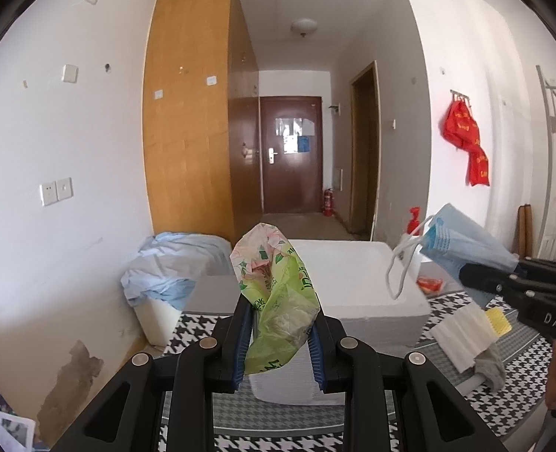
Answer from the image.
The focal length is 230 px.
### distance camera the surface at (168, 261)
1.13 metres

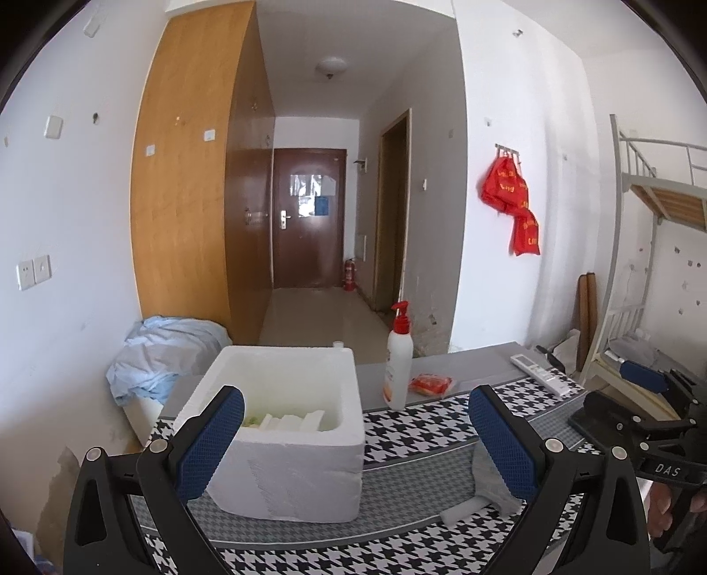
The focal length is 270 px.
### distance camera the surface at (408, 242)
2.12 metres

